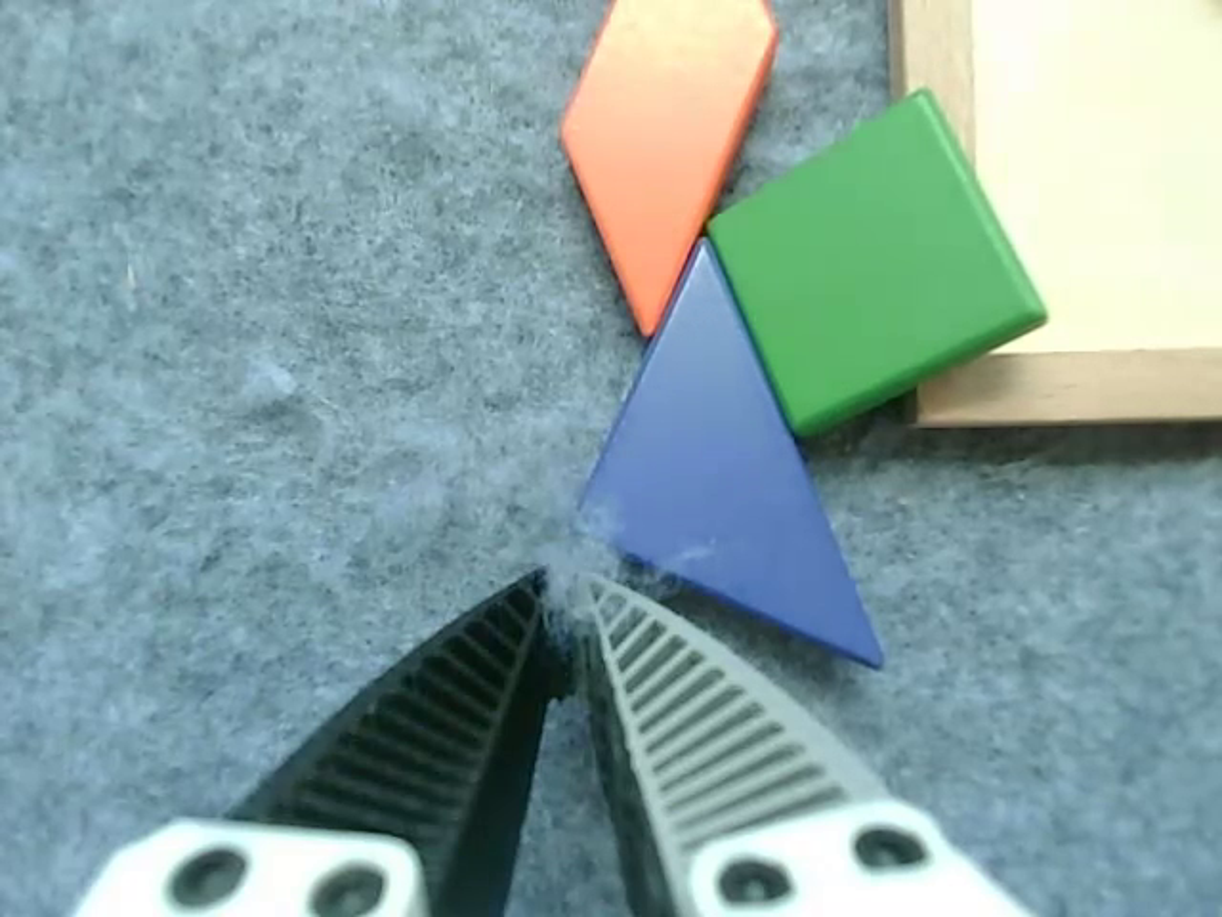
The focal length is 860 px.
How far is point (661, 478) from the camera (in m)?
0.12
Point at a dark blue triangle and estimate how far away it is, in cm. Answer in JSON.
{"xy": [726, 480], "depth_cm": 12.0}
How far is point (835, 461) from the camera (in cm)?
13.0
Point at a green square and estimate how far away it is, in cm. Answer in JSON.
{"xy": [875, 264], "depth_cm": 11.6}
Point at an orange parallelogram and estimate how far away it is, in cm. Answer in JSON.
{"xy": [667, 130], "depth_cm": 12.6}
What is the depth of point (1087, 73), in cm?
12.7
